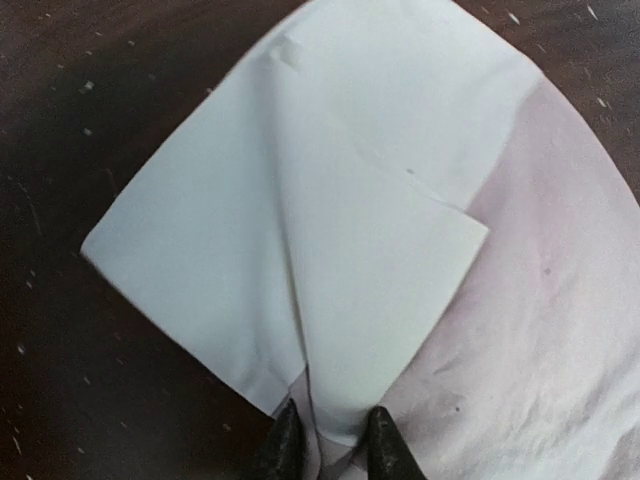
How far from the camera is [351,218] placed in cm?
9.3

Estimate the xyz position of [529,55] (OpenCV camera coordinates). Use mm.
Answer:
(77, -75, 99)

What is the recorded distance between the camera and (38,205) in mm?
87

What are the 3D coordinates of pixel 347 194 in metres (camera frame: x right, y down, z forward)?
(0.005, -0.015, 0.093)

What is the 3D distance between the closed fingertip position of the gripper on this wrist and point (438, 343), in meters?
0.040

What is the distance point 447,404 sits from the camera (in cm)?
9.2

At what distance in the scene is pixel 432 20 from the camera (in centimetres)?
9.5

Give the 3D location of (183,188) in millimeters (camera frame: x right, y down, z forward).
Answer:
(-43, -18, 91)

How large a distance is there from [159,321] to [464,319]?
0.303 feet

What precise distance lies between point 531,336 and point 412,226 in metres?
0.058

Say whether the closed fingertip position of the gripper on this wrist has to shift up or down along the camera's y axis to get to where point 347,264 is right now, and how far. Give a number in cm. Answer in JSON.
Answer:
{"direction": "up", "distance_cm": 4.8}

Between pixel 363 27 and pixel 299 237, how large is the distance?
0.236 feet

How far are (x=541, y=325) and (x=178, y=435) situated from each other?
128 mm

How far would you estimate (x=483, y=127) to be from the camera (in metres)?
0.096

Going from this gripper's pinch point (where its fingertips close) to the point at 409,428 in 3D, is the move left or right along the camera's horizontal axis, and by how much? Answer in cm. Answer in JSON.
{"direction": "right", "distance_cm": 2.3}

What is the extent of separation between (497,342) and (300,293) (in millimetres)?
64

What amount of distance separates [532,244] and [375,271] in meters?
0.055

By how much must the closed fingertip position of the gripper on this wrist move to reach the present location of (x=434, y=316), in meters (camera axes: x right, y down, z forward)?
(0.030, -0.033, 0.001)

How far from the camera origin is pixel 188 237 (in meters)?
0.092

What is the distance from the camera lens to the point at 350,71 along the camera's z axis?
9.3 cm

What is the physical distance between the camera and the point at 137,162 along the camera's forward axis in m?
0.090

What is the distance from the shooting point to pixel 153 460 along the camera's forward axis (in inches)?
3.61
